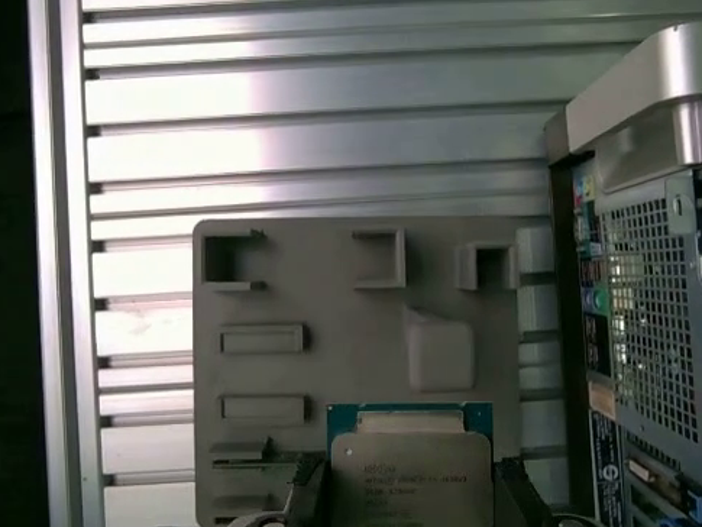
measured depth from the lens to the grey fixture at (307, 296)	0.389 m.
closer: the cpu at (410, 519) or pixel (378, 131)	The cpu at (410, 519).
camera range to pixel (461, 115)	0.394 m.
